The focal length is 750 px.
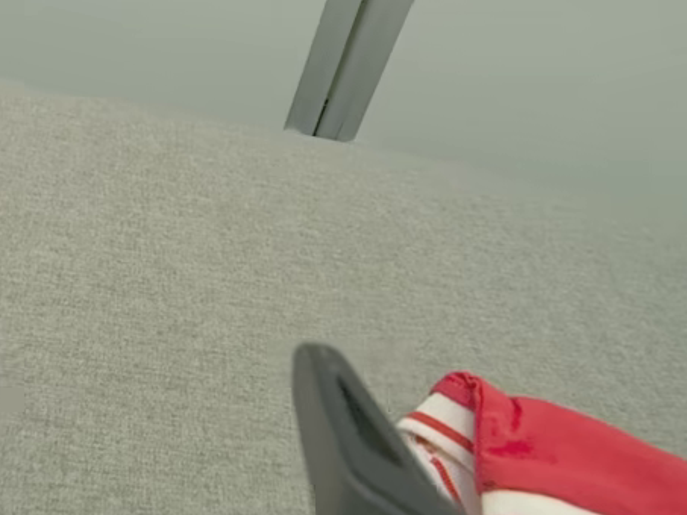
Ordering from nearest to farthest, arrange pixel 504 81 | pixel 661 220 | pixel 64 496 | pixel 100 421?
pixel 64 496, pixel 100 421, pixel 661 220, pixel 504 81

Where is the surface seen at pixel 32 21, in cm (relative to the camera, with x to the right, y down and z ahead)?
(-28.4, -22.6, 66.1)

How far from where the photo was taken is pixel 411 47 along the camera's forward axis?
761 millimetres

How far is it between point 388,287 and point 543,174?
57.7 cm

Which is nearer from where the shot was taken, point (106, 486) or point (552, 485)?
point (106, 486)

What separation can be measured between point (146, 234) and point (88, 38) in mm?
456

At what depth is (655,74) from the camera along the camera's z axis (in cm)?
83.1

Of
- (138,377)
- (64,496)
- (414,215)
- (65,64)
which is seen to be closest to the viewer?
(64,496)

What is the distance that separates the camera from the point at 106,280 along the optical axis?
0.883ft

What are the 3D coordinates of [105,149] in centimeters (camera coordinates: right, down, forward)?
(-11.5, -5.6, 35.5)

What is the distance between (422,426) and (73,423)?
114 mm

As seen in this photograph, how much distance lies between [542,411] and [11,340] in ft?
0.569

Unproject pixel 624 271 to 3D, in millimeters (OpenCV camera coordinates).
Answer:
(136, 9, 424)

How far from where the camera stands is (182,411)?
9.14 inches

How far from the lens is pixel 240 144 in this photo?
417 millimetres

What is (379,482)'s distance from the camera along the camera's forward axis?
82 mm

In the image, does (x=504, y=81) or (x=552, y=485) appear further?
(x=504, y=81)

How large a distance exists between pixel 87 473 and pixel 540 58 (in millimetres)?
691

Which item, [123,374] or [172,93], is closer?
[123,374]

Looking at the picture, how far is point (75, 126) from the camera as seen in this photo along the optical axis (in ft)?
1.200

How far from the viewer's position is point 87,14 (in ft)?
2.194

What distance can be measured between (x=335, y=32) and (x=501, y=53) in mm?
159

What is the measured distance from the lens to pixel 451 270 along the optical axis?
1.185 feet
